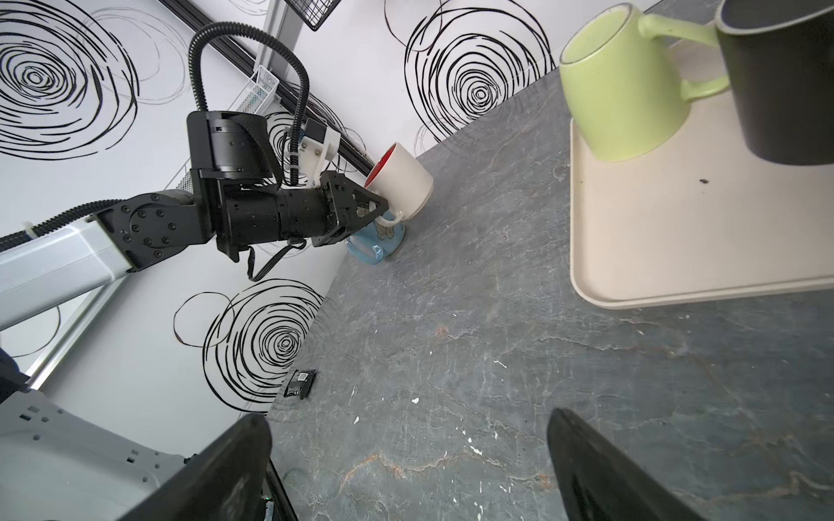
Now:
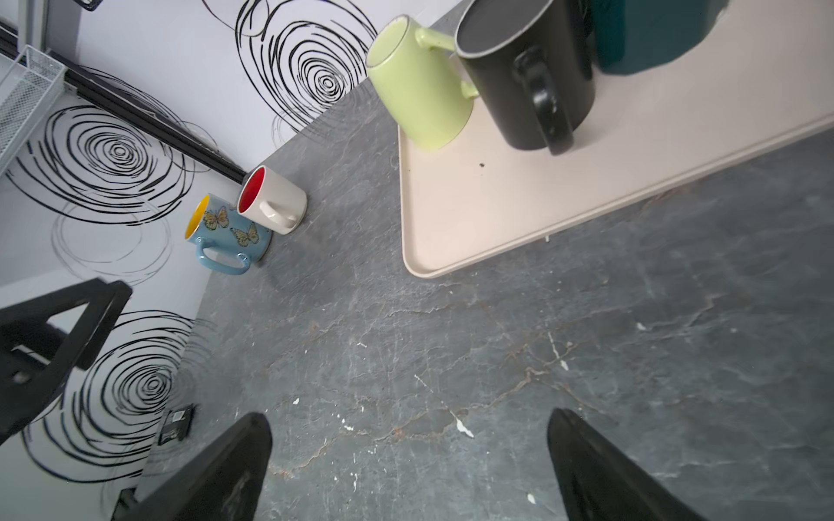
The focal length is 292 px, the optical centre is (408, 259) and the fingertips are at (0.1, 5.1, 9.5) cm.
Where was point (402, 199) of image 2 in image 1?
[572, 211]
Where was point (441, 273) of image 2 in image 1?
[627, 306]
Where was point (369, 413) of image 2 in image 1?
[505, 443]
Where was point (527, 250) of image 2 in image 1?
[796, 301]
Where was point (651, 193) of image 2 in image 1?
out of view
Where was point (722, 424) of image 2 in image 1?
out of view
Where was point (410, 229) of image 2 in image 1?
[580, 246]
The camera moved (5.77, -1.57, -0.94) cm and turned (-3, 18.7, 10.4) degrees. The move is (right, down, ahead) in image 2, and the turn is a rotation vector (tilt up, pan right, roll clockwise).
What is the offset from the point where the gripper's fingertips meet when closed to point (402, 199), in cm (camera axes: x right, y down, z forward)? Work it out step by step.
Match in image 1: (572, 211)
Lens distortion: small
Corrected for the turn = (572, 211) rotated by (3, -18.7, -10.4) degrees = (453, 183)
Parallax in x = 453 - 402 = 51 px
Pixels from centre = 453 - 408 = 45 px
Depth = (focal length · move right - pixels from centre · move ahead) / parallax = (292 · 5.77 - 45 · (-0.94)) / 51 = (1684.84 - (-42.3)) / 51 = 1727.14 / 51 = 33.9 cm
Right of the camera ≈ -0.7 cm
Down from the camera ≈ -6.4 cm
From the fingertips = (right, down, depth) - fingertips = (-0.7, -6.4, 33.9) - (0.1, 5.1, 9.5) = (-0.8, -11.5, 24.4) cm
Between the fingers? no
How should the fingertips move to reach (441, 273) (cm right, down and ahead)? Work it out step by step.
Match in image 1: (627, 306)
Lens distortion: small
Corrected for the turn = (627, 306) rotated by (3, -18.7, -10.4) degrees = (506, 258)
Parallax in x = 506 - 441 = 65 px
Pixels from centre = 506 - 408 = 98 px
Depth = (focal length · move right - pixels from centre · move ahead) / parallax = (292 · 5.77 - 98 · (-0.94)) / 65 = (1684.84 - (-92.12)) / 65 = 1776.96 / 65 = 27.3 cm
Right of the camera = (x - centre x) · depth / focal length = (441 - 408) · 27.3 / 292 = 3.1 cm
Down from the camera = (y - centre y) · depth / focal length = (273 - 259) · 27.3 / 292 = 1.3 cm
From the fingertips = (right, down, depth) - fingertips = (3.1, 1.3, 27.3) - (0.1, 5.1, 9.5) = (3.0, -3.8, 17.8) cm
Between the fingers? no
